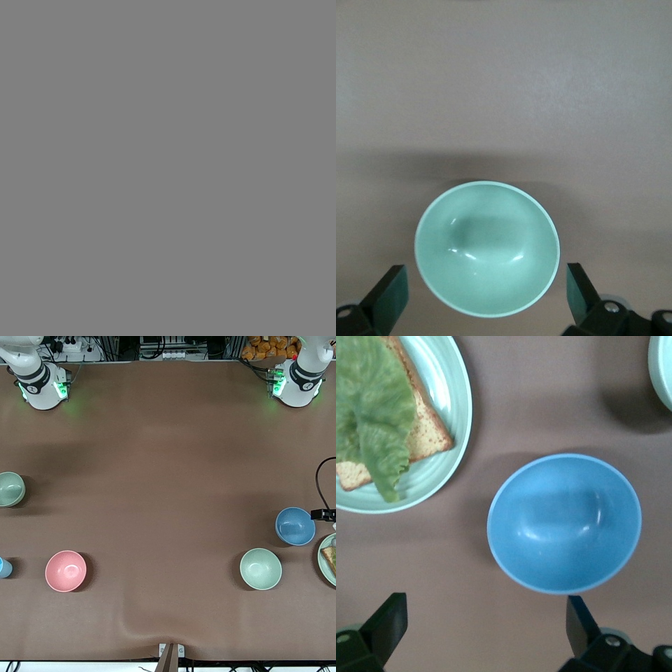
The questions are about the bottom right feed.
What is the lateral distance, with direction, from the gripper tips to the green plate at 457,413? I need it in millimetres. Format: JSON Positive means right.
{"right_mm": -34}

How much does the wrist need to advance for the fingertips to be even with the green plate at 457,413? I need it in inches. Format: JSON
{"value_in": 3.9}

